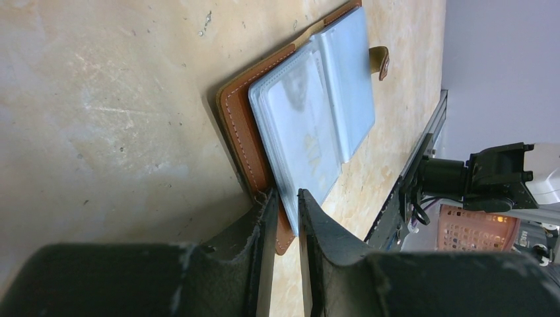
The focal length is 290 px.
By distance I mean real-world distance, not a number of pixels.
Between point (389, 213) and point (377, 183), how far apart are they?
0.248 ft

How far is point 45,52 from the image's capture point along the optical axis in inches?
2.80

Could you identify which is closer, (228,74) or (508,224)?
(228,74)

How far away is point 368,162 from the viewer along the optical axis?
28.4 cm

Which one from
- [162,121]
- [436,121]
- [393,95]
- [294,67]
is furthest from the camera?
[436,121]

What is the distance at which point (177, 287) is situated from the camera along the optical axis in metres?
0.03

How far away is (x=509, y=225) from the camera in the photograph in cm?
74.6

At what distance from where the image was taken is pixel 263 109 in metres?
0.13

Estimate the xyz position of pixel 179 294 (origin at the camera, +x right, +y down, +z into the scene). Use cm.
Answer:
(-1.1, 1.4, 3.0)

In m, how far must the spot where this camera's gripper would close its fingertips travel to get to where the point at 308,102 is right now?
0.05

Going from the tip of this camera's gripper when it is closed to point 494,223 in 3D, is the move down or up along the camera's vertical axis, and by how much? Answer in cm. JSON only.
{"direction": "down", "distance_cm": 15.7}

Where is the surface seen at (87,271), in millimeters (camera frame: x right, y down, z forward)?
(-22, 12, 31)

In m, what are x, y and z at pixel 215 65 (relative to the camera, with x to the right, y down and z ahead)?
(-0.028, -0.038, 0.115)

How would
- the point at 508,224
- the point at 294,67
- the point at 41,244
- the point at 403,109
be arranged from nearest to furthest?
1. the point at 41,244
2. the point at 294,67
3. the point at 403,109
4. the point at 508,224

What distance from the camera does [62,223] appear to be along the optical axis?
7.9cm

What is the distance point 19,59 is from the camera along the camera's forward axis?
0.07 m

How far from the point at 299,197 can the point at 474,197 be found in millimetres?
375

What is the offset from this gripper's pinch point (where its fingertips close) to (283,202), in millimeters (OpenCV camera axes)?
(-1, 4, 6)

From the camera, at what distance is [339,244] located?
0.08 metres

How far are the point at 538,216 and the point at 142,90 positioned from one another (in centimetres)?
96.1

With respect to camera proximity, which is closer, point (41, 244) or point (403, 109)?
point (41, 244)

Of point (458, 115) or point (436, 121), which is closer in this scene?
point (436, 121)

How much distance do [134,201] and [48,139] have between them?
0.03 meters

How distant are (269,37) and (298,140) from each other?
54 millimetres

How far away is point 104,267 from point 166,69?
0.08m

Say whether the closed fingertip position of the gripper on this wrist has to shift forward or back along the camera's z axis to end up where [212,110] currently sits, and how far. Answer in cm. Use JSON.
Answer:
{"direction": "back", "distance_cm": 3.2}

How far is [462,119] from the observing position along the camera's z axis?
696mm
